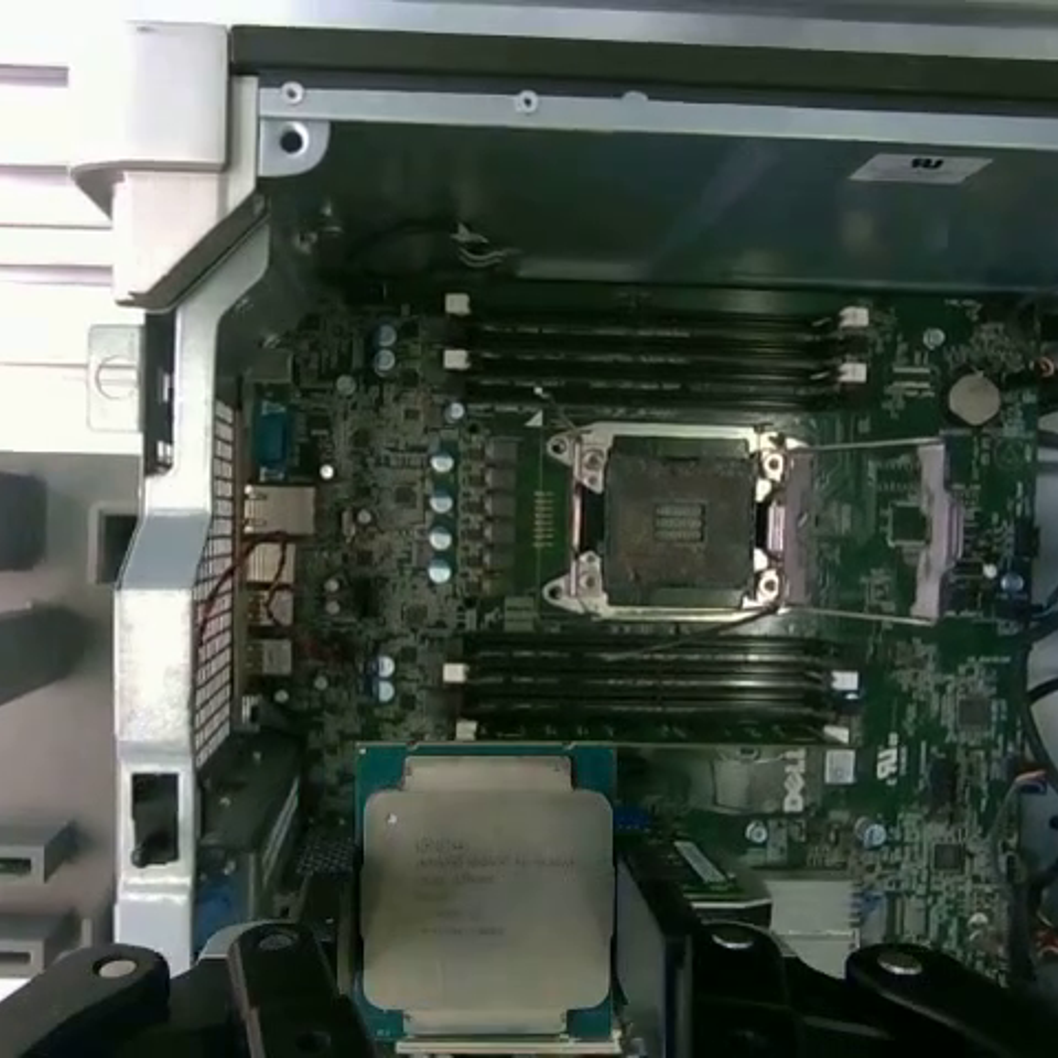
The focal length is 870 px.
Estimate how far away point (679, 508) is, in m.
0.34
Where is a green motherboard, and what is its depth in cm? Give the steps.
Position in the image: (724, 545)
Opposite edges: (248, 586), (1024, 638)
Size in pixels = √((1024 - 248)² + (638 - 586)²) = 778 px
Physical size ≈ 30.6 cm
Depth = focal length × physical size / size in pixels = 870 × 30.6 / 778 = 34.2 cm
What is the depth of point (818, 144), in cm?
19.3
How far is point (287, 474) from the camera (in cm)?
33.6
